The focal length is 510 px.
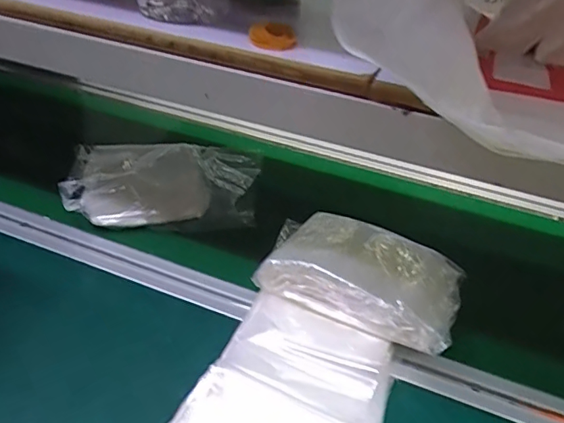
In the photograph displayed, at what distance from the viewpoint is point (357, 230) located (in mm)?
525

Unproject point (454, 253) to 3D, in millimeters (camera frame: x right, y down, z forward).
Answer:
(229, 56, 683)

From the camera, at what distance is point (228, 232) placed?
0.568 m

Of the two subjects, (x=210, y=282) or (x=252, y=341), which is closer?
(x=252, y=341)

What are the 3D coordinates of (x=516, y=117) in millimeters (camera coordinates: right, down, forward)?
(142, -57, 312)

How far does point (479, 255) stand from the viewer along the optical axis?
0.690m

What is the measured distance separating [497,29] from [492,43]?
0.011 meters

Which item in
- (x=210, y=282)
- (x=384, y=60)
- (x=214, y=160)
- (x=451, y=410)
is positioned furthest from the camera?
(x=214, y=160)

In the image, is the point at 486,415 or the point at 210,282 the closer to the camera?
the point at 486,415

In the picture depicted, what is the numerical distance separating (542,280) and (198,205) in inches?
19.57

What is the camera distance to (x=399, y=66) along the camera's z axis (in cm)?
30.9

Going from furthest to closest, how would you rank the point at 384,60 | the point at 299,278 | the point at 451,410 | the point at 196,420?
the point at 299,278 > the point at 451,410 > the point at 196,420 > the point at 384,60

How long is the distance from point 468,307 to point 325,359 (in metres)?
0.384

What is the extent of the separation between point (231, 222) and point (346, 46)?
30.5cm

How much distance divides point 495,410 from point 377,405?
0.338ft

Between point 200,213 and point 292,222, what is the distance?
11.1cm

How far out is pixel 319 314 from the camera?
46.4 cm

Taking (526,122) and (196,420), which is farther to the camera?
(196,420)

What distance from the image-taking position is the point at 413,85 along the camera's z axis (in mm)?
306

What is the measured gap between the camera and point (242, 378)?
0.390 m

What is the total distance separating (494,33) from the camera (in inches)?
17.11

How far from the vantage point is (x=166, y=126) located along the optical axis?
90.0cm

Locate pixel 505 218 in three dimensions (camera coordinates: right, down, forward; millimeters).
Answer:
(288, 9, 664)
